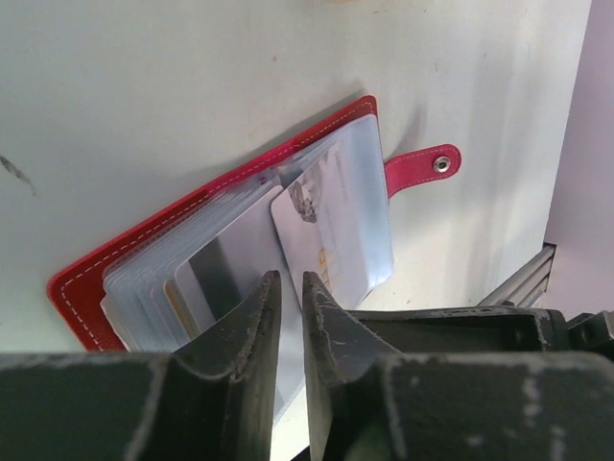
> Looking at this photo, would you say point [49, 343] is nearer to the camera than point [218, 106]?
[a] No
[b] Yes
[b]
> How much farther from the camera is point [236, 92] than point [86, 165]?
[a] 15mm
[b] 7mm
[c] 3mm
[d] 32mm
[d]
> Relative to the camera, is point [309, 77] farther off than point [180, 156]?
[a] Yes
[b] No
[a]
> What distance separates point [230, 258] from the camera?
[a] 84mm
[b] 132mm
[b]
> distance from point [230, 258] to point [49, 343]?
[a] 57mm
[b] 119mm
[a]
